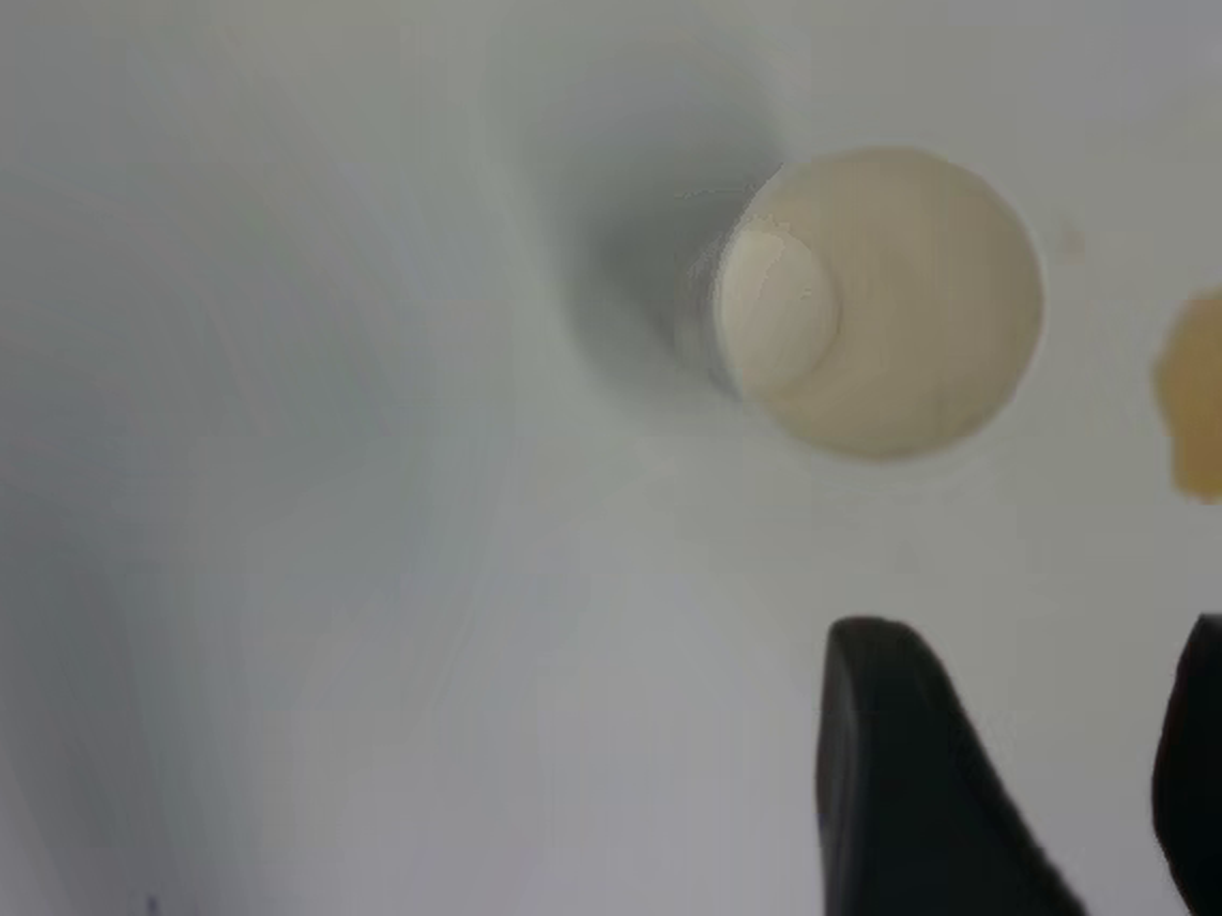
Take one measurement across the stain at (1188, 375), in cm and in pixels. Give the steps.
Actual size ≈ 7.2 cm
Edge pixels: (1188, 304), (1188, 493)
Size in pixels = 493 − 304 = 189 px
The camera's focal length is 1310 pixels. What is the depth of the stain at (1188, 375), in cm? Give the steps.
Distance from the camera = focal length × actual size / size in pixels = 1310 × 7.2 / 189 = 49.9 cm
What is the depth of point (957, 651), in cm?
49.3
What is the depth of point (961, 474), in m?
0.490
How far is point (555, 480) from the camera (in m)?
0.468
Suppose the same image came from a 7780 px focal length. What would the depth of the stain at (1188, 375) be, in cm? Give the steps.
Distance from the camera = focal length × actual size / size in pixels = 7780 × 7.2 / 189 = 296.4 cm
